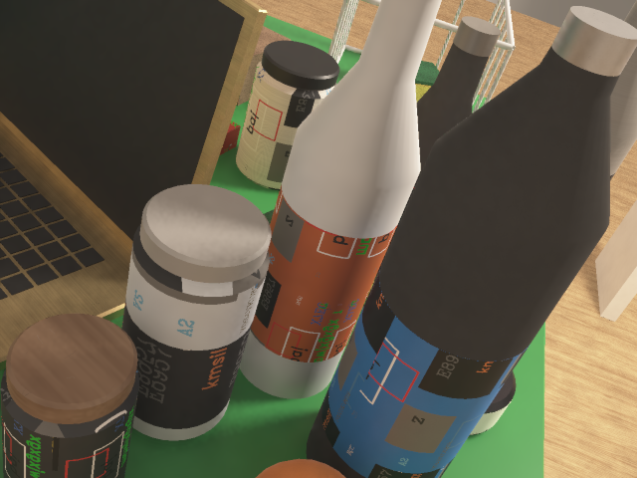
From where the picture was taken, the jar near column 192, row 305 is about 35.1 cm away.
From the lens, the bottle near column 478, row 261 is about 29.8 cm away.
In this image, the depth of the surface at column 558, row 413 is roughly 185.9 cm.
Looking through the camera, the surface at column 150, row 116 is about 49.1 cm away.
The camera is separated from the surface at column 284, row 110 by 61.4 cm.
Relative to the camera, the surface at column 511, row 380 sits at a depth of 50.3 cm.
The surface at column 548, row 437 sits 178.2 cm from the camera.
